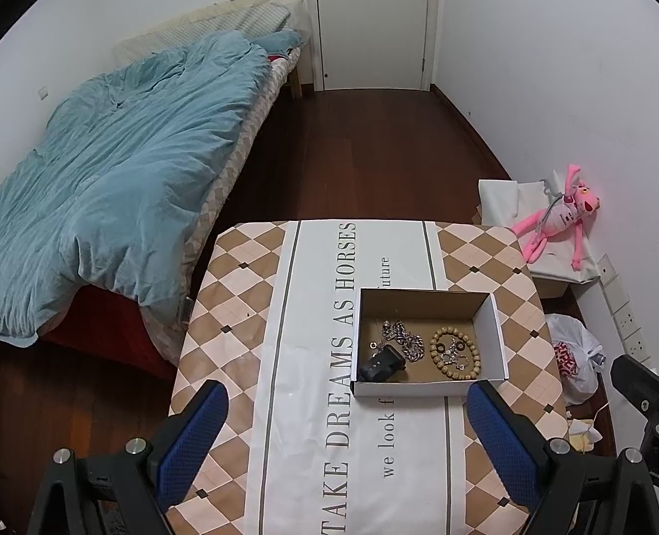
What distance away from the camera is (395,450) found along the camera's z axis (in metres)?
0.309

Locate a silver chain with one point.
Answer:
[405,338]

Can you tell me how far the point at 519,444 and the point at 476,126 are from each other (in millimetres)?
1878

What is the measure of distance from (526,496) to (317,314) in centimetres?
39.0

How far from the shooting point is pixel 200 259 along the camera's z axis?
0.704 metres

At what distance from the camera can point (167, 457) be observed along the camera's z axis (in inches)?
2.47

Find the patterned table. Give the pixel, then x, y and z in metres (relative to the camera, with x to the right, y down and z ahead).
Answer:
(225, 316), at (-0.161, 0.073, 0.443)

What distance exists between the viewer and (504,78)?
41.70 inches

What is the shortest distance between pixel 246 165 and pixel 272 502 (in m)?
1.546

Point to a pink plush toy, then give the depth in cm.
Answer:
(565,217), 73.2 cm

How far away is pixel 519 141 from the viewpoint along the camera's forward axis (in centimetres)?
107.9

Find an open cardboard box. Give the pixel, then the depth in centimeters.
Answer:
(491, 335), 33.7 centimeters

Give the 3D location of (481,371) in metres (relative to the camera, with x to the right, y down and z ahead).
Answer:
(0.206, 0.138, 0.356)

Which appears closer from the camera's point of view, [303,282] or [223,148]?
[303,282]

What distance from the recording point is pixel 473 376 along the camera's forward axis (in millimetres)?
349

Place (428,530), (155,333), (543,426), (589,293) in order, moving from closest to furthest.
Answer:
(428,530), (543,426), (155,333), (589,293)

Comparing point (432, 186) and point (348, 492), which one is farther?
point (432, 186)

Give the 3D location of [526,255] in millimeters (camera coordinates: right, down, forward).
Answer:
(578, -49, 760)

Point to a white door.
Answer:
(373,20)

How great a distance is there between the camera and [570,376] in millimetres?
578

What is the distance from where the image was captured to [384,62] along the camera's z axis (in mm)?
1950

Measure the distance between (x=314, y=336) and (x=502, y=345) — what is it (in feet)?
0.819

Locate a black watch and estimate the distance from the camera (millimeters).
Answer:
[381,362], 320 millimeters
